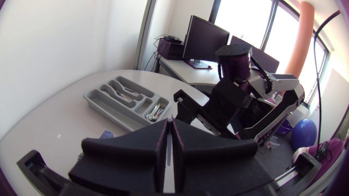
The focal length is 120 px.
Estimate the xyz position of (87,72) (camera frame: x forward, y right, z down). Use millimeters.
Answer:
(719, -567, -112)

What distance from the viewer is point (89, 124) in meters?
0.424

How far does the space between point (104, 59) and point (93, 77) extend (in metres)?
0.203

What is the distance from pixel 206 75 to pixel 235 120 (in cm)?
124.9

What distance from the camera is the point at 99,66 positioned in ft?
2.722

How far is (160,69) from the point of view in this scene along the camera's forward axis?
1.705 metres

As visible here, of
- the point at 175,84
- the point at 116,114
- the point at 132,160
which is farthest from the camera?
the point at 175,84

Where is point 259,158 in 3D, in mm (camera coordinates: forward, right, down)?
(1221, 1315, 1009)

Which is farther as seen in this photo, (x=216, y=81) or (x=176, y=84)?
(x=216, y=81)

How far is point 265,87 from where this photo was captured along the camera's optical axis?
20.0 centimetres

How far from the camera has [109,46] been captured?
0.850 meters

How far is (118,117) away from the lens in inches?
19.98

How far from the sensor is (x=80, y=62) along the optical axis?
631 mm

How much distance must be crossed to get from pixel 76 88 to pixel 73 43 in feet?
0.870

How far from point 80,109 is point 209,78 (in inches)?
43.36

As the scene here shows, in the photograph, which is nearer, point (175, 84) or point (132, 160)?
point (132, 160)

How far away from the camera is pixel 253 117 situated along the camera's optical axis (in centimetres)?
158.5
